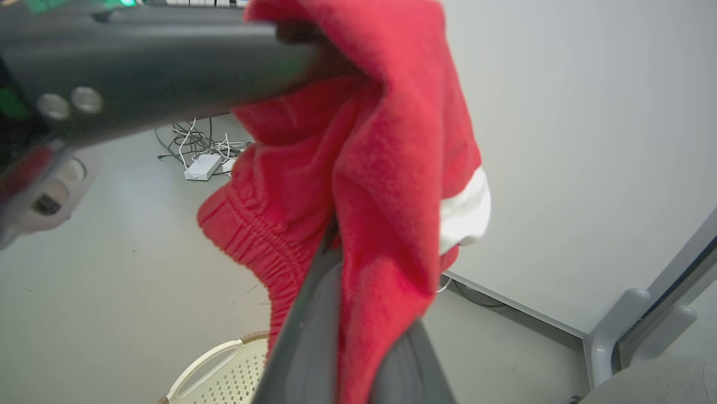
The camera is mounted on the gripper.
What is the depth value of the spot at (240, 307) (centimetres)? Roughly is fine. Use a full sentence.
=> Along the camera's viewing axis, the spot at (240, 307) is 65 cm out.
Camera-to-spot at (152, 212) range (centimetres)? Roughly is fine. Use a full sentence.
=> The spot at (152, 212) is at a depth of 92 cm.
So how far away from us is the spot at (634, 193) in this picture (centimetres)? Roughly is fine. Use a full sentence.
=> The spot at (634, 193) lies at roughly 46 cm from the camera.
distance from camera to the spot at (522, 328) (centimetres)? Roughly is fine. Use a full sentence.
=> From the viewpoint of this photo, the spot at (522, 328) is 69 cm away.
Give me the depth of the spot at (578, 184). In centimetres, please. Roughly is fine. Use a full sentence.
=> The camera sees the spot at (578, 184) at a depth of 50 cm.
How far is the spot at (604, 294) from me, looking through this camera (centimetres)? Roughly is fine. Use a full sentence.
=> From the lens, the spot at (604, 294) is about 55 cm away.
Find the distance between the spot at (166, 159) and the camera. In centimetres, please. Roughly is fine. Use a full sentence.
=> The spot at (166, 159) lies at roughly 126 cm from the camera.
